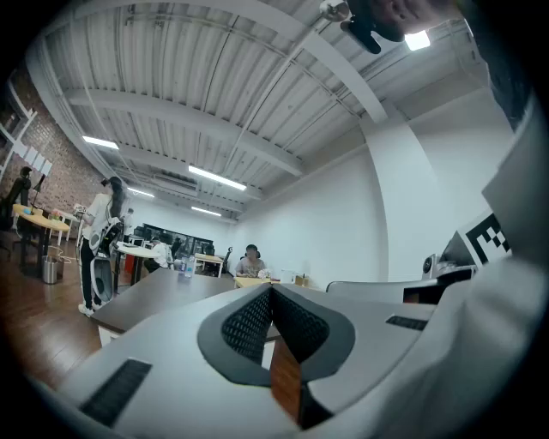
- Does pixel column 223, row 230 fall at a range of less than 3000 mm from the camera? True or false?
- false
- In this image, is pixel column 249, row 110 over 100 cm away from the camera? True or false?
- true
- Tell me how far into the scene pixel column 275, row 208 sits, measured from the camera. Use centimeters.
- about 335.2 cm
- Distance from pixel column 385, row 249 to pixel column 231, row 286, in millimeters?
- about 1708 mm
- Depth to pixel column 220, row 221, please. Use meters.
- about 5.657 m
